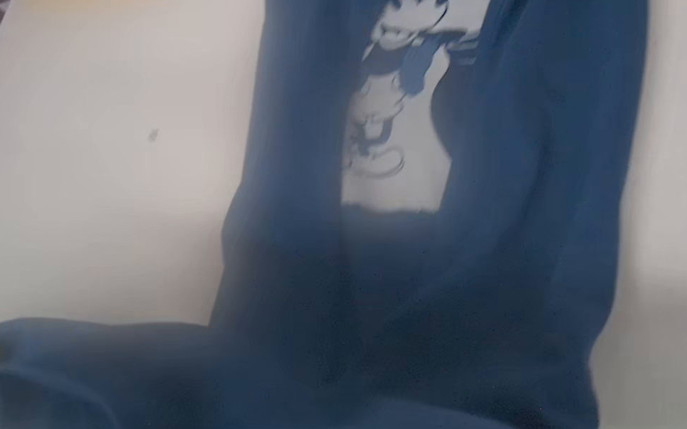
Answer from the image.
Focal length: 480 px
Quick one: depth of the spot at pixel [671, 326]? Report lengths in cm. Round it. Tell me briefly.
It's about 19 cm away.

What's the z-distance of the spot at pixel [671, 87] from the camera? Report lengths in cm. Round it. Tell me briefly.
It's roughly 22 cm from the lens.

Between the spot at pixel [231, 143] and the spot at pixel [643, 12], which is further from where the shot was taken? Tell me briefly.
The spot at pixel [231, 143], it's more distant.

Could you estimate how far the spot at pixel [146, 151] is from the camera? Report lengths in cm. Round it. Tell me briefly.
Roughly 35 cm.

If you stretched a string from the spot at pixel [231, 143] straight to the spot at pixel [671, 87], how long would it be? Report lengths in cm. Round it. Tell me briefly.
Roughly 23 cm.

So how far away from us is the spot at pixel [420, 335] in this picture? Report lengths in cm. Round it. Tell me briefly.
Estimated at 21 cm.

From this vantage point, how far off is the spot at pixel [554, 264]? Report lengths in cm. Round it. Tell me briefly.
It's 21 cm away.

